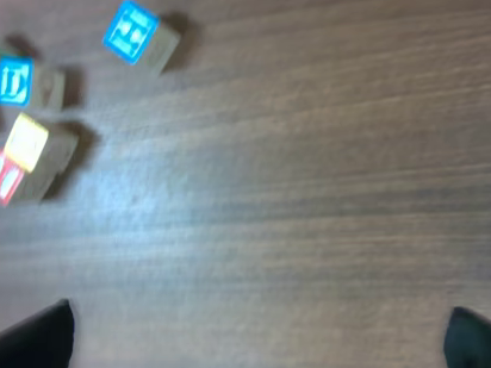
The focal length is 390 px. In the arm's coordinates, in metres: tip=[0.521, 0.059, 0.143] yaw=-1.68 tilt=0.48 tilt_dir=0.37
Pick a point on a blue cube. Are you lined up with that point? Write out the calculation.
Blue cube: pixel (135, 24)
Spot straight below the gripper: (318, 238)
Offset right in the image ≈ -0.109 m
Offset up in the image ≈ 0.133 m
Image right, in the arm's axes = (cos(yaw), sin(yaw)) = (cos(-1.68), sin(-1.68)) = (-0.109, -0.994)
Image up, in the arm's axes = (-sin(yaw), cos(yaw)) = (0.994, -0.109)
Move = offset right * image right + offset up * image up = -0.109 * (-0.109, -0.994) + 0.133 * (0.994, -0.109) = (0.144, 0.094) m
Target = tip + move = (0.521, 0.059) + (0.144, 0.094) = (0.665, 0.153) m
Length of the move = sqrt(0.144^2 + 0.094^2) = 0.172 m
Lined up (within 0.02 m)? 0.172 >= 0.02, so no
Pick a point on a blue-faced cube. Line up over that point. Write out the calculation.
Blue-faced cube: pixel (16, 67)
Spot straight below the gripper: (318, 238)
Offset right in the image ≈ -0.202 m
Offset up in the image ≈ 0.114 m
Image right, in the arm's axes = (cos(yaw), sin(yaw)) = (cos(-1.68), sin(-1.68)) = (-0.109, -0.994)
Image up, in the arm's axes = (-sin(yaw), cos(yaw)) = (0.994, -0.109)
Move = offset right * image right + offset up * image up = -0.202 * (-0.109, -0.994) + 0.114 * (0.994, -0.109) = (0.135, 0.188) m
Target = tip + move = (0.521, 0.059) + (0.135, 0.188) = (0.656, 0.247) m
Length of the move = sqrt(0.135^2 + 0.188^2) = 0.231 m
Lined up already (within 0.02 m)? 0.231 >= 0.02, so no
